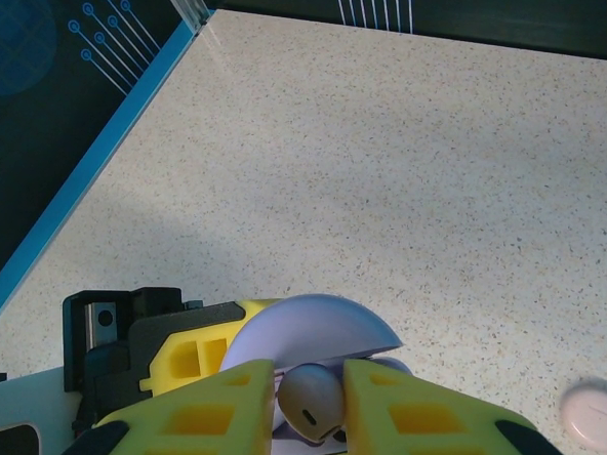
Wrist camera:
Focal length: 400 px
How far away from the viewer does the point at (324, 360) sit (inches)?
Answer: 3.6
Between the point at (241, 110) and the point at (490, 143), what's closest to the camera?
Answer: point at (490, 143)
Which object lies further away from the lens, the point at (208, 360) or the point at (436, 234)?
Answer: point at (436, 234)
Checking: how far is the point at (22, 326) from my camera right now (inches)?
Answer: 22.5
